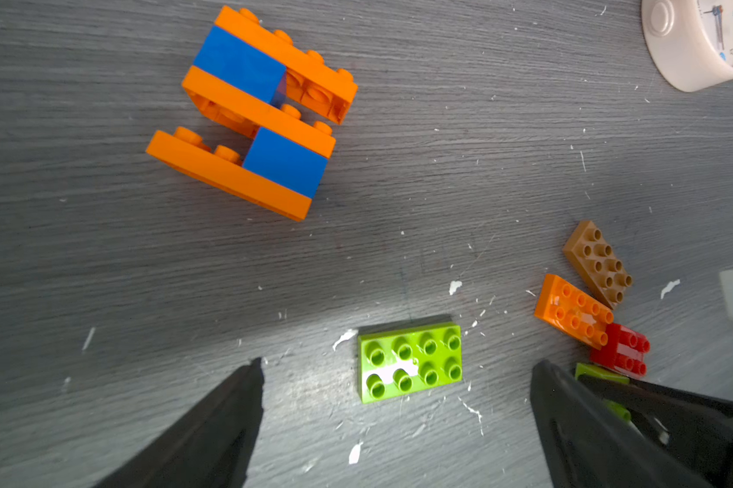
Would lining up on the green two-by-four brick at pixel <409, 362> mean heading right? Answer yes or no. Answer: yes
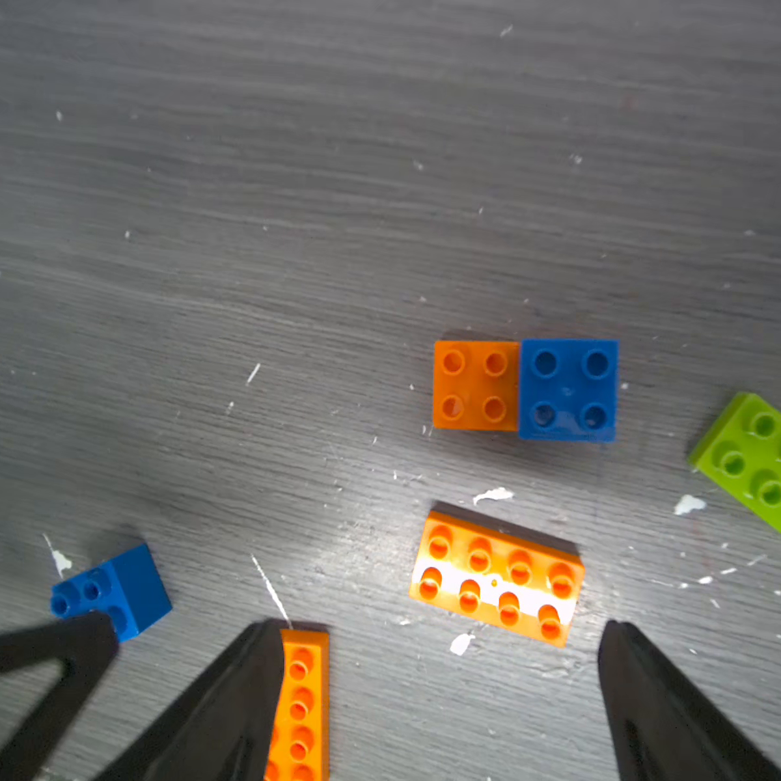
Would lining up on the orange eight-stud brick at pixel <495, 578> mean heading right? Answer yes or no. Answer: yes
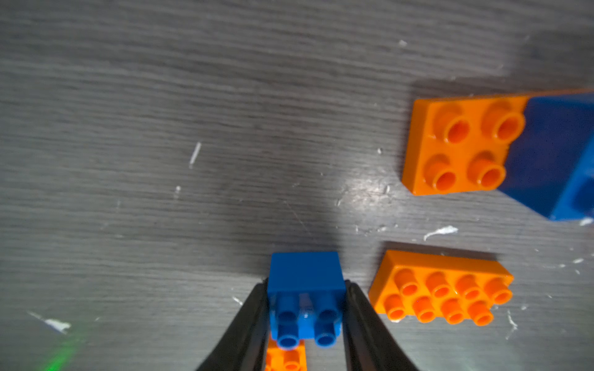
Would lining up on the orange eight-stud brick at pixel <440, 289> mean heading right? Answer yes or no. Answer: yes
